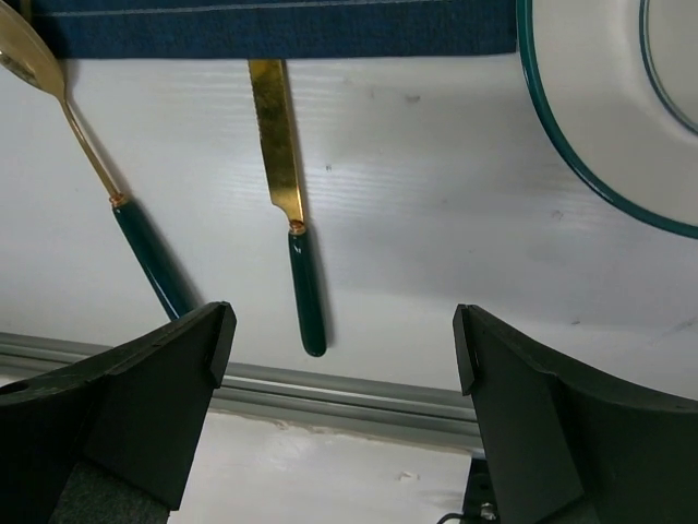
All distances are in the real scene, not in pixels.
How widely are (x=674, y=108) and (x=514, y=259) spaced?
82mm

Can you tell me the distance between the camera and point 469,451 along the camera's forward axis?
0.270 m

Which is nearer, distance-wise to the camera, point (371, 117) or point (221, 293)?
point (371, 117)

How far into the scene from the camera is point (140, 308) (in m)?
0.271

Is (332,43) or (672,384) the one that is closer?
(332,43)

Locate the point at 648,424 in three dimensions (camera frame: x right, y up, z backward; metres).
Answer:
(0.036, -0.021, -0.053)

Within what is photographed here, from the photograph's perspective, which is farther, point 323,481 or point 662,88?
point 323,481

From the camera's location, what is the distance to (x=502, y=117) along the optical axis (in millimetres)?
165

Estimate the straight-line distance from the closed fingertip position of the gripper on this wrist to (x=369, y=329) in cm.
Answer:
9.5

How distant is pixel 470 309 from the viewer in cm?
14.0

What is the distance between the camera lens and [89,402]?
76 millimetres

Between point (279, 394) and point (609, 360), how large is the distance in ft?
0.659

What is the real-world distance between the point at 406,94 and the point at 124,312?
22.6 cm

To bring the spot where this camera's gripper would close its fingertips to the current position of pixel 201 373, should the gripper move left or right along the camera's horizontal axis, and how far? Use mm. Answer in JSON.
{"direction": "left", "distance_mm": 41}

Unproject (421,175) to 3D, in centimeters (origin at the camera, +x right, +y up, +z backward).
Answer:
(2.7, 3.6, -18.4)

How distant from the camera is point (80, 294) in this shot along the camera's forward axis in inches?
10.87

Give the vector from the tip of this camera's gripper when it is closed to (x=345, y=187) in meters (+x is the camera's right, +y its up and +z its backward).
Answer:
(0.000, 0.052, -0.046)

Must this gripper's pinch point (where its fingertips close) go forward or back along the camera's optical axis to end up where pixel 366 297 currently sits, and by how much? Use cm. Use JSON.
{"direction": "forward", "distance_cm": 7.9}

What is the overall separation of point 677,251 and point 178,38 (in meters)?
0.225

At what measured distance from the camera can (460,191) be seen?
0.607 feet

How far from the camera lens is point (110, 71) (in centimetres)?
18.6

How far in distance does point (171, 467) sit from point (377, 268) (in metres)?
0.131

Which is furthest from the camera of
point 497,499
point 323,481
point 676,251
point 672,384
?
point 323,481

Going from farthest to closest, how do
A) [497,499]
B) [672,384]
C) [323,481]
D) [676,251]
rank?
1. [323,481]
2. [672,384]
3. [676,251]
4. [497,499]

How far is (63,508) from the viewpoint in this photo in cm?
7.2

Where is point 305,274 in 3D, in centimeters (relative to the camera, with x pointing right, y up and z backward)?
(-2.7, -0.8, -22.0)

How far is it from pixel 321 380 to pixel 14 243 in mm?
208
